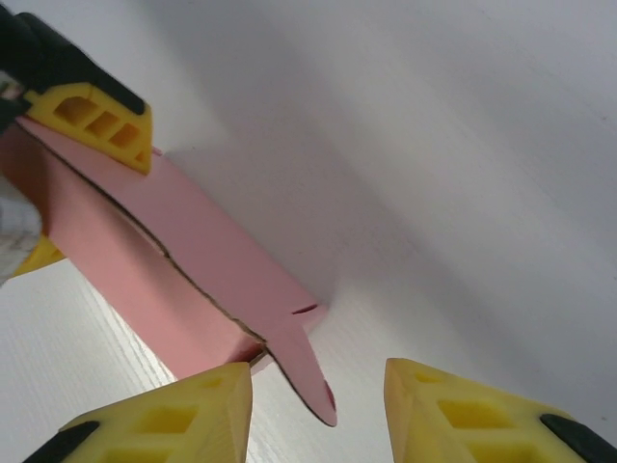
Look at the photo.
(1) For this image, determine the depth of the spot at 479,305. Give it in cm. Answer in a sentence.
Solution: The z-distance from the camera to the spot at 479,305 is 21.5 cm.
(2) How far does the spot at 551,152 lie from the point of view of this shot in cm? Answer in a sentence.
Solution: The image puts the spot at 551,152 at a depth of 22.9 cm.
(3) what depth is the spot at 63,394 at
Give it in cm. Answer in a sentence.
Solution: The image puts the spot at 63,394 at a depth of 22.8 cm.
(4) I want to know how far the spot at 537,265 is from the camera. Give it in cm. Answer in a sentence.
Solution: The distance from the camera to the spot at 537,265 comes out to 21.6 cm.
